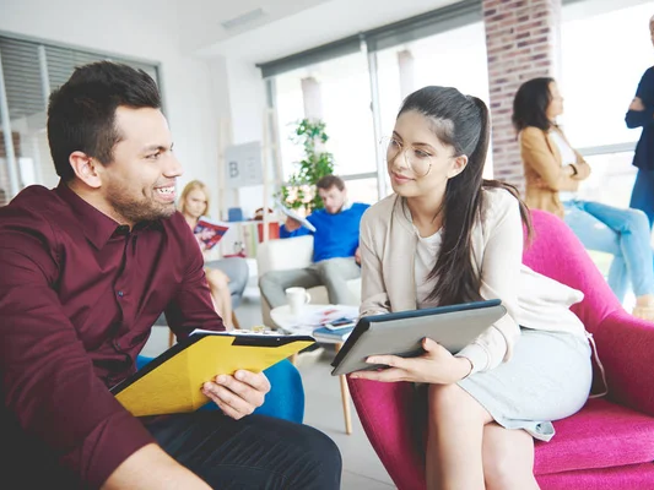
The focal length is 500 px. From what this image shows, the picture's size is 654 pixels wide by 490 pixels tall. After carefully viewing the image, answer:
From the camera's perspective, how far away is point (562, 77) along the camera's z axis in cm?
440

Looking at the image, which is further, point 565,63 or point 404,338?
point 565,63

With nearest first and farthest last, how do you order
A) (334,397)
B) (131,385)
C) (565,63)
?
1. (131,385)
2. (334,397)
3. (565,63)

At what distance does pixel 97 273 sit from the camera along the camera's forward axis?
41.1 inches

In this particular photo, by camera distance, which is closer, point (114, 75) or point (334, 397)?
point (114, 75)

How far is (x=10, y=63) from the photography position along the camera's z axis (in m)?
4.78

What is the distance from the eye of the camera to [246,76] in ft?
21.1

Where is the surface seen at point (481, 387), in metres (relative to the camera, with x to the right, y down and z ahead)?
(0.34, 0.32, 1.09)

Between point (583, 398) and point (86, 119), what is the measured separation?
4.36ft

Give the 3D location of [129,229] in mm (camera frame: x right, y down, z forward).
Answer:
(-455, -35, 1154)

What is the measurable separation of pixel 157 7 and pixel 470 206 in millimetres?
5537

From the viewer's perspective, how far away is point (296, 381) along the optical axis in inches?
51.8

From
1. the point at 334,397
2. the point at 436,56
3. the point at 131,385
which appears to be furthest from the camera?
the point at 436,56

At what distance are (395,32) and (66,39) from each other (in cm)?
337

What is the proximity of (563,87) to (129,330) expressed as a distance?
4.38 meters

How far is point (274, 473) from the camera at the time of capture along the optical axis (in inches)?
40.5

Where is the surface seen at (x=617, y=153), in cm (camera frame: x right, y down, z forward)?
(251, -79, 426)

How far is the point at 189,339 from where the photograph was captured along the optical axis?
2.69 ft

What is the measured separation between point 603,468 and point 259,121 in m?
6.12

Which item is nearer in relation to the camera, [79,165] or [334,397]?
[79,165]

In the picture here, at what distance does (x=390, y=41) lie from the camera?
5.46 m

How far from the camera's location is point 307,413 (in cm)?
232

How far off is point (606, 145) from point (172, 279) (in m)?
4.27
